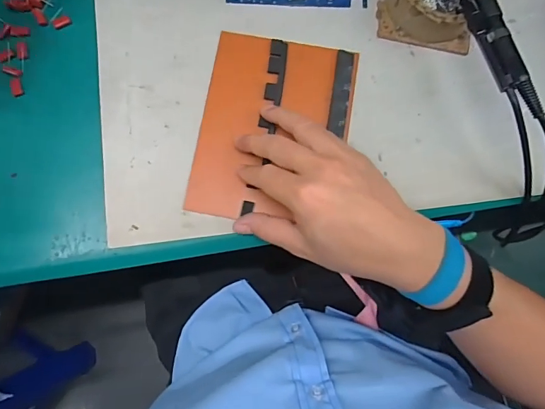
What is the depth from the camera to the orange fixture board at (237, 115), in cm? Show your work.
Edge pixels: (269, 38), (236, 218)
Actual span parallel to the image plane ~ 16.4 cm
Span in the image = sqrt((269 - 236)**2 + (218 - 38)**2) = 183 px
Focal length ~ 400 px
Depth = focal length * actual span / span in the image = 400 * 16.4 / 183 = 35.8 cm
